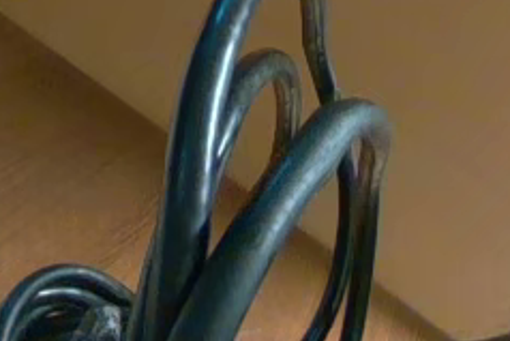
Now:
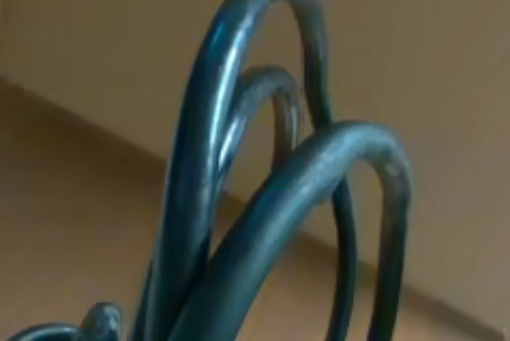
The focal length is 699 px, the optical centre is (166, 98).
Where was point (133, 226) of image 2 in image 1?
[115, 184]
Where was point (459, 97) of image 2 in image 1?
[461, 105]
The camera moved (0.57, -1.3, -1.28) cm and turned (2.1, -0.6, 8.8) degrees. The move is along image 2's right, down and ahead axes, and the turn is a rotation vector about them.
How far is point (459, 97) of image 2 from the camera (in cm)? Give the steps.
Same point in image 1: (461, 105)
Lens distortion: small
With the camera's turn undone = (461, 105) rotated by (-2.1, 0.6, -8.8) degrees = (469, 85)
Disparity in y = 85 − 97 = -12 px
Pixels from centre = 85 − 98 = -13 px
Depth = (focal length × move down − pixels from centre × move ahead) ÷ disparity = (699 × (-1.3) − (-13) × (-1.28)) ÷ (-12) = (-908.7 − 16.64) ÷ (-12) = -925.34 ÷ (-12) = 77.1 cm
